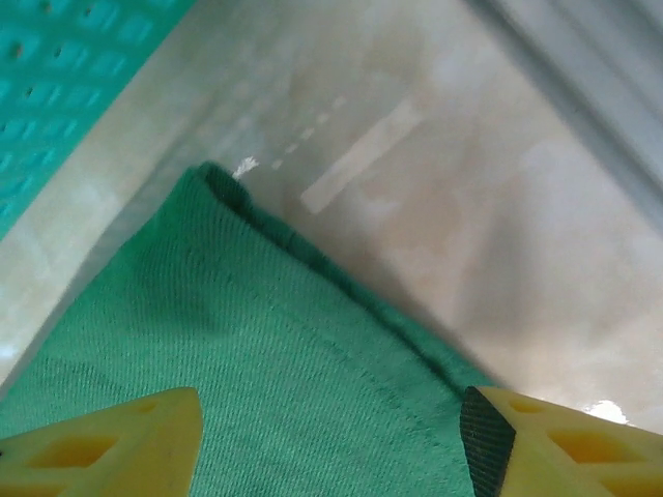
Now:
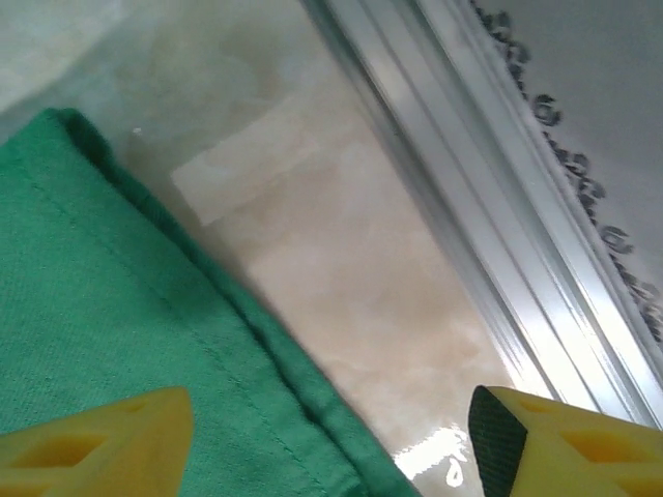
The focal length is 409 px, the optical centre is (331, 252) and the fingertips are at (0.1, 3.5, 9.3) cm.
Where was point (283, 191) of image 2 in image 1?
[459, 215]
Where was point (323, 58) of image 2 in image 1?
[487, 49]
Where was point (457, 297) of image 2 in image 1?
out of view
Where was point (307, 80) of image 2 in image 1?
[471, 80]
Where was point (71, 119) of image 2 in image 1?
[209, 172]
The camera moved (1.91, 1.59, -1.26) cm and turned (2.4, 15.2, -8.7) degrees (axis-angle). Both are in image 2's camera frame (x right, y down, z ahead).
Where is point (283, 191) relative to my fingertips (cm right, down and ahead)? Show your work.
In image 1: (459, 215)
Lens distortion: small
Without the rotation = (459, 215) rotated by (-2.4, -15.2, 8.7) degrees = (349, 244)
Disparity in x = 349 − 283 = 66 px
Pixels from centre = 349 − 331 = 18 px
Depth = (focal length × move right − pixels from centre × move ahead) ÷ disparity = (409 × 1.91 − 18 × (-1.26)) ÷ 66 = (781.19 − (-22.68)) ÷ 66 = 803.87 ÷ 66 = 12.2 cm
Right of the camera = (x − centre x) × depth ÷ focal length = (283 − 331) × 12.2 ÷ 409 = -1.4 cm
Down from the camera = (y − centre y) × depth ÷ focal length = (191 − 252) × 12.2 ÷ 409 = -1.8 cm
From the fingertips = (right, down, depth) − fingertips = (-1.4, -1.8, 12.2) − (0.1, 3.5, 9.3) = (-1.5, -5.3, 2.9) cm
Would the fingertips close on that exact spot? no
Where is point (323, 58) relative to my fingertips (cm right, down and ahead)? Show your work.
In image 1: (487, 49)
Lens distortion: small
Without the rotation = (487, 49) rotated by (-2.4, -15.2, 8.7) degrees = (395, 99)
Disparity in x = 395 − 323 = 72 px
Pixels from centre = 395 − 331 = 64 px
Depth = (focal length × move right − pixels from centre × move ahead) ÷ disparity = (409 × 1.91 − 64 × (-1.26)) ÷ 72 = (781.19 − (-80.64)) ÷ 72 = 861.83 ÷ 72 = 12.0 cm
Right of the camera = (x − centre x) × depth ÷ focal length = (323 − 331) × 12.0 ÷ 409 = -0.2 cm
Down from the camera = (y − centre y) × depth ÷ focal length = (58 − 252) × 12.0 ÷ 409 = -5.7 cm
From the fingertips = (right, down, depth) − fingertips = (-0.2, -5.7, 12.0) − (0.1, 3.5, 9.3) = (-0.3, -9.2, 2.7) cm
Would the fingertips close on that exact spot? no
